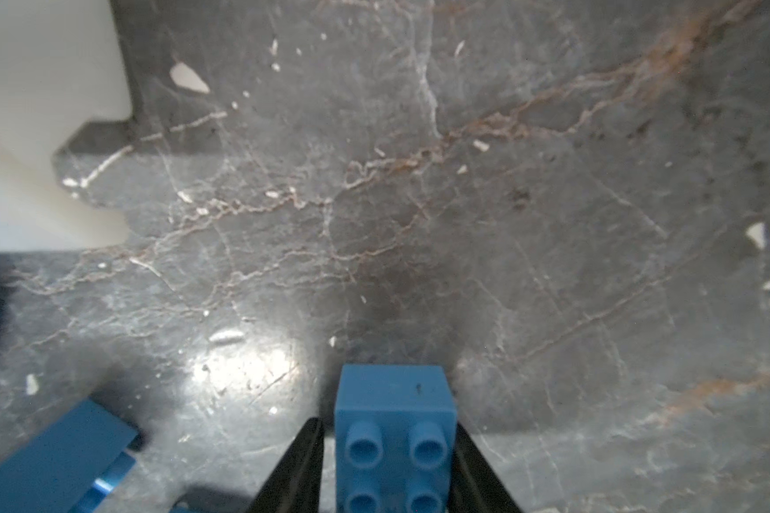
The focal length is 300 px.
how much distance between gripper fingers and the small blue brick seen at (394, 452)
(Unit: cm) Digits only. 1.8
